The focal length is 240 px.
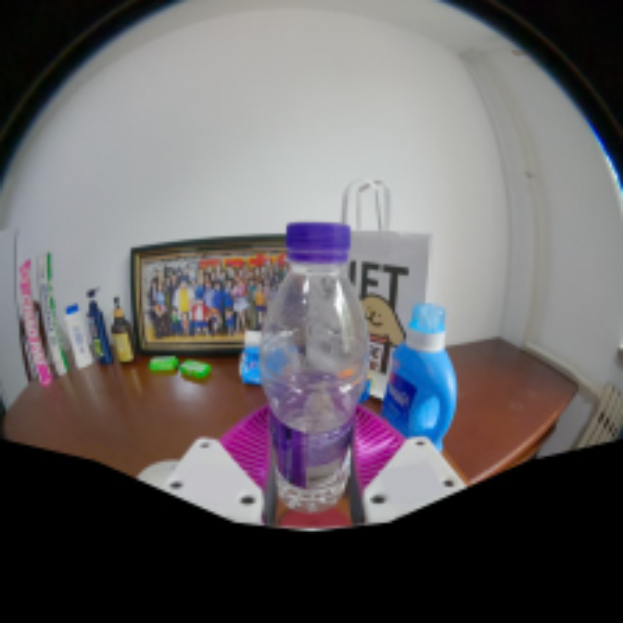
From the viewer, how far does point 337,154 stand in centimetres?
66.3

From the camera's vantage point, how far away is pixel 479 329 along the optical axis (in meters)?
0.906

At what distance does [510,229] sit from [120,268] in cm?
165.5

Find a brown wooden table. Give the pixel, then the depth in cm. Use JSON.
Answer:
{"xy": [126, 404], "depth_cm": 39.2}

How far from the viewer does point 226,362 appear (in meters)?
0.639

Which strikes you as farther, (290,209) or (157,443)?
(290,209)

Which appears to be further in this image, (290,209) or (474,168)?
(474,168)

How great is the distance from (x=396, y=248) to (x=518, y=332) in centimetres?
92.2

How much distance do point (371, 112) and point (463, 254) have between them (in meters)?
0.649

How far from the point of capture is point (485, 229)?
80.3 cm

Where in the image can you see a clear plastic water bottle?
(312, 362)

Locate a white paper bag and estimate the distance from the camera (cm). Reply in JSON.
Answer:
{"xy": [385, 279], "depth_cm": 43.4}

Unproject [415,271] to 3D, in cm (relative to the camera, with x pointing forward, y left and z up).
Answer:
(38.2, -17.4, 6.6)

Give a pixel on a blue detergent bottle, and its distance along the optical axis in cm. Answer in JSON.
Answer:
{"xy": [421, 382], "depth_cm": 29.8}

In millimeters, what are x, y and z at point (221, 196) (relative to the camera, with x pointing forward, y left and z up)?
(641, 279, 346)

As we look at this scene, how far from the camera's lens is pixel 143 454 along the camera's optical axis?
0.275m

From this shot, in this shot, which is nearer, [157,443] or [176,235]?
[157,443]

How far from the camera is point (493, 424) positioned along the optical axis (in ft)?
1.320

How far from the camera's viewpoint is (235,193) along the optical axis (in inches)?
25.46

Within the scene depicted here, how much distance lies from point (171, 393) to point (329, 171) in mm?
766

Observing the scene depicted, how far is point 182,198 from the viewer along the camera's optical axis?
24.40 inches
